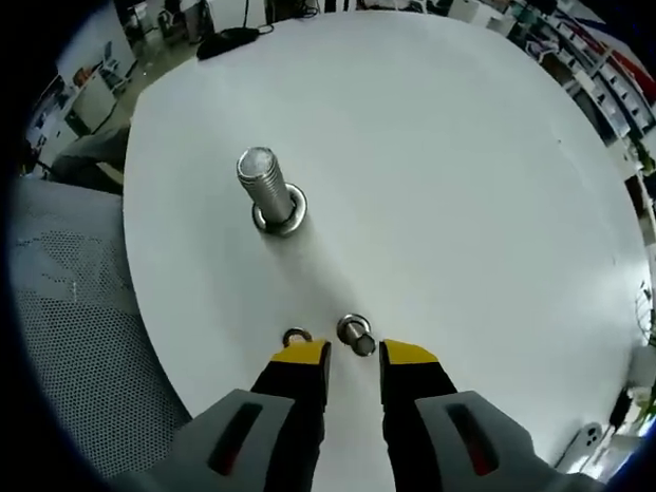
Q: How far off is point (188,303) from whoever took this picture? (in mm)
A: Approx. 140 mm.
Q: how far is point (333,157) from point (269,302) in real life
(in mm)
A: Approx. 118 mm.
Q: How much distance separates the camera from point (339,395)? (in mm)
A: Approx. 124 mm.
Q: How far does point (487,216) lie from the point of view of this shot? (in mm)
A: Approx. 155 mm.
